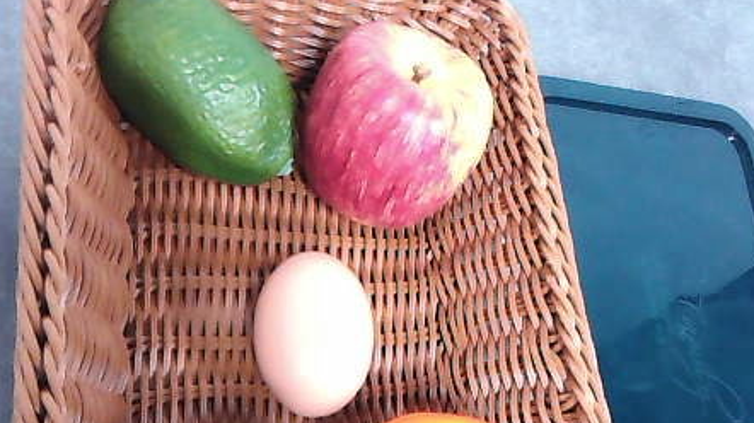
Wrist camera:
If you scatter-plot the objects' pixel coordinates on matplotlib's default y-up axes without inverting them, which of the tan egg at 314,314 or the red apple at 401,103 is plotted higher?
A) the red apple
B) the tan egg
B

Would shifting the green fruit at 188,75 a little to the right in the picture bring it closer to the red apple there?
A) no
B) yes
B

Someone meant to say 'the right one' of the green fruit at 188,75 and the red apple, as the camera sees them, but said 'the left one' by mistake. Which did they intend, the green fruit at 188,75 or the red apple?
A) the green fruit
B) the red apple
B

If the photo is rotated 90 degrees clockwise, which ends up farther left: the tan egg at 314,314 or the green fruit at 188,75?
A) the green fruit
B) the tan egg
B

